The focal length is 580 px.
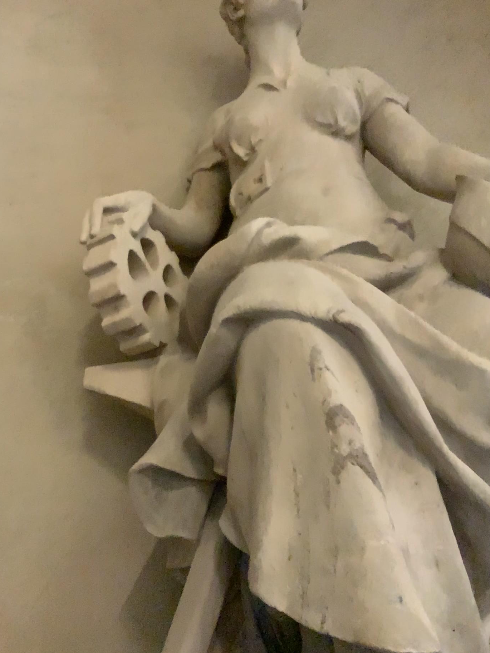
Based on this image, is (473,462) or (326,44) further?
(326,44)

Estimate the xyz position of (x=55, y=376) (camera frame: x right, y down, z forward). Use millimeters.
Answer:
(-728, 192, 2224)

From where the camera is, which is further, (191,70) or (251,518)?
(191,70)

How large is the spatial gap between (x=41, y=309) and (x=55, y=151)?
2.43ft

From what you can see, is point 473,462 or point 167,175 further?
point 167,175

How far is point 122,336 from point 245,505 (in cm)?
79

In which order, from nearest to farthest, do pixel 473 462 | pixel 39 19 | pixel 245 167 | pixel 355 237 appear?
1. pixel 473 462
2. pixel 355 237
3. pixel 245 167
4. pixel 39 19

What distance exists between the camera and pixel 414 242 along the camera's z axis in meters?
2.11

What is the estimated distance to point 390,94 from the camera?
91.4 inches

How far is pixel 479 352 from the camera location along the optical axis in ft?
4.56

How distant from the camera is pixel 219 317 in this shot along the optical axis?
1322 millimetres

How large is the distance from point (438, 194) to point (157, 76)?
1.67 m

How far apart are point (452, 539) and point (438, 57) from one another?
2690mm

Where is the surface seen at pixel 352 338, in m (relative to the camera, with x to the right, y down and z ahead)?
(0.22, 0.02, 1.16)

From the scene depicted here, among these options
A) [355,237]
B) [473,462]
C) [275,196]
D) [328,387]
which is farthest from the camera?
[275,196]

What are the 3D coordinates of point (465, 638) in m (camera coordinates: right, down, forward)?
(0.46, 0.66, 1.21)

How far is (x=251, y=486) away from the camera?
1.20 m

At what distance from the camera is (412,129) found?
223 centimetres

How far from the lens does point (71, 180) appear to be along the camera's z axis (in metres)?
2.53

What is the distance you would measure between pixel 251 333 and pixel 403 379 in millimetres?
334

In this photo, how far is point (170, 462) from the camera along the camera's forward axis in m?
1.59

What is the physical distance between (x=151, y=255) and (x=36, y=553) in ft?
3.60

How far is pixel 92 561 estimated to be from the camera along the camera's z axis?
207cm
